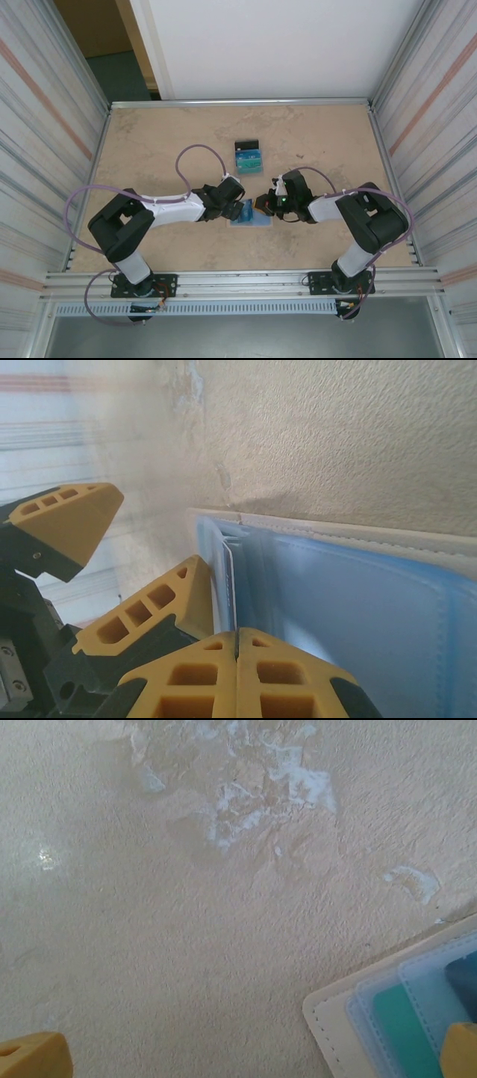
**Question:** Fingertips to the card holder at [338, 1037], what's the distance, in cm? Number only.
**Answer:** 2.7

